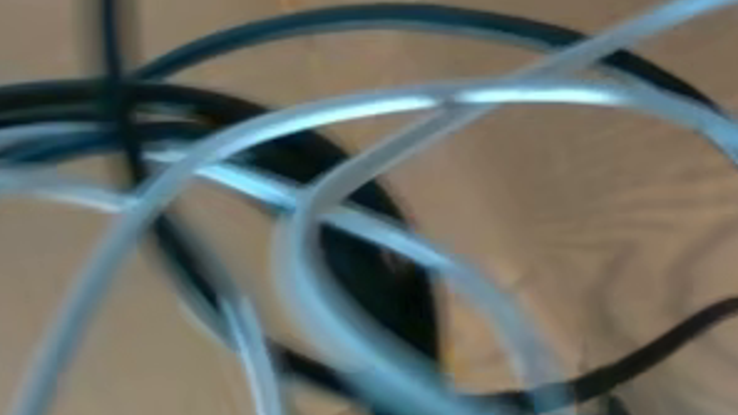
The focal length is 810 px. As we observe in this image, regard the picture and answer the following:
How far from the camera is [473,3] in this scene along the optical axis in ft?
1.329

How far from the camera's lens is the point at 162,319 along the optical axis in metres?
0.887

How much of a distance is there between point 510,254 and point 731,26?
12.47 inches

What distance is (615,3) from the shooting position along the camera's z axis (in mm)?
273

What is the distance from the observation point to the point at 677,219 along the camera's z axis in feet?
0.955

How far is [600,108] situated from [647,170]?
0.034 metres

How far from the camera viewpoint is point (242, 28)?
898 millimetres

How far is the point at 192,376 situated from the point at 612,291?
593mm

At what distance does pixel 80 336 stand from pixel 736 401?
2.350ft

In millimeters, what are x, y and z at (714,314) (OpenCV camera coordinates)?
(132, 42, 293)

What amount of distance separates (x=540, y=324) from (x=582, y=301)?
100 millimetres

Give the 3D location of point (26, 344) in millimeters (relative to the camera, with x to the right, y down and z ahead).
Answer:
(-328, 133, 873)

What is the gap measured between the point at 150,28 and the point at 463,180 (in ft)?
1.665

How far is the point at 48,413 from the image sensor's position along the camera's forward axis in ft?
2.842

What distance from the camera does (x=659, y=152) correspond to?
0.930 feet

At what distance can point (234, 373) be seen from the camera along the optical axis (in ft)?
2.904

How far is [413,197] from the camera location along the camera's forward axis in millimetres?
745

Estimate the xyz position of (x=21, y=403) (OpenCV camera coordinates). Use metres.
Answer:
(-0.329, 0.190, 0.866)

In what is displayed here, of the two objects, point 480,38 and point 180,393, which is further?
point 180,393
